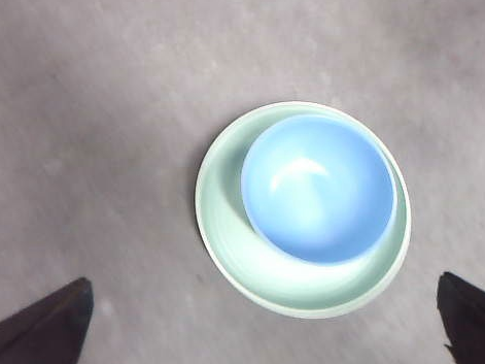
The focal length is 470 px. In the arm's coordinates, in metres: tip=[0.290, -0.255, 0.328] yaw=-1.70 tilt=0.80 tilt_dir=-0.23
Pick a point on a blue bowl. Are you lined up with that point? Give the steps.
Blue bowl: at (318, 187)
Going straight down, the gripper lands at: (234, 361)
Gap right in the picture ~ 0.078 m
Gap up in the picture ~ 0.159 m
Picture right, in the arm's axes = (cos(yaw), sin(yaw)) = (cos(-1.70), sin(-1.70)) = (-0.129, -0.992)
Picture up, in the arm's axes = (-sin(yaw), cos(yaw)) = (0.992, -0.129)
Move = gap right * picture right + gap up * picture up = 0.078 * (-0.129, -0.992) + 0.159 * (0.992, -0.129) = (0.148, -0.098) m
Target = tip + move = (0.290, -0.255) + (0.148, -0.098) = (0.438, -0.353) m
Distance to move = sqrt(0.148**2 + (-0.098)**2) = 0.178 m
Lined up (within 0.02 m)? 0.178 >= 0.02, so no
